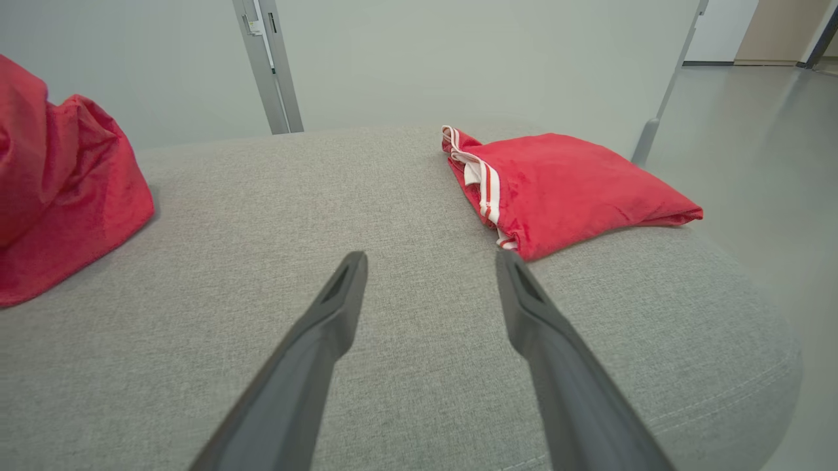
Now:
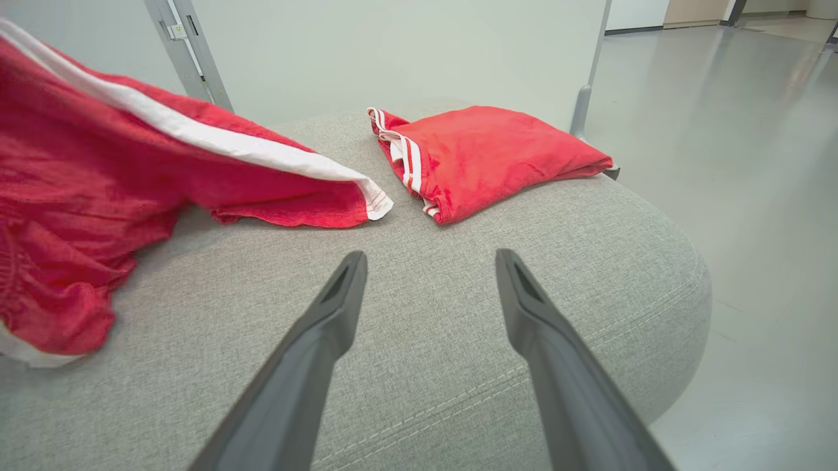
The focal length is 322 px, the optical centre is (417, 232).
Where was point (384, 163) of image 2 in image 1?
[454, 185]
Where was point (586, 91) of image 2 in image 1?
[654, 125]
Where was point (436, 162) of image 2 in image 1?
[515, 192]
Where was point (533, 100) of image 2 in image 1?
[595, 127]
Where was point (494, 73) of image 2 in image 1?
[559, 96]
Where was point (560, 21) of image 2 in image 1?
[636, 50]
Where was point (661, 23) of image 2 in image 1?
[732, 59]
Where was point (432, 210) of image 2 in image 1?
[507, 245]
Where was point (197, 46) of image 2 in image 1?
[273, 43]
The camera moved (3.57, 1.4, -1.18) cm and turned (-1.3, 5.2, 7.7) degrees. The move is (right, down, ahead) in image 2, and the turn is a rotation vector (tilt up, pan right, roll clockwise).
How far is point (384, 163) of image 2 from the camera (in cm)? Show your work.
Match in image 1: (454, 185)
Lens distortion: small
With the camera's turn undone = (454, 185) rotated by (1.3, -5.2, -7.7) degrees = (418, 175)
Shift in x = 418 - 384 = 34 px
Pixels from centre = 418 - 417 = 1 px
Depth = (focal length * move right - pixels from centre * move ahead) / shift = (322 * 3.57 - 1 * (-1.18)) / 34 = (1149.54 - (-1.18)) / 34 = 1150.72 / 34 = 33.8 cm
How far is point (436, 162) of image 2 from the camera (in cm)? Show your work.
Match in image 1: (515, 192)
Lens distortion: small
With the camera's turn undone = (515, 192) rotated by (1.3, -5.2, -7.7) degrees = (478, 175)
Shift in x = 478 - 436 = 42 px
Pixels from centre = 478 - 417 = 61 px
Depth = (focal length * move right - pixels from centre * move ahead) / shift = (322 * 3.57 - 61 * (-1.18)) / 42 = (1149.54 - (-71.98)) / 42 = 1221.52 / 42 = 29.1 cm
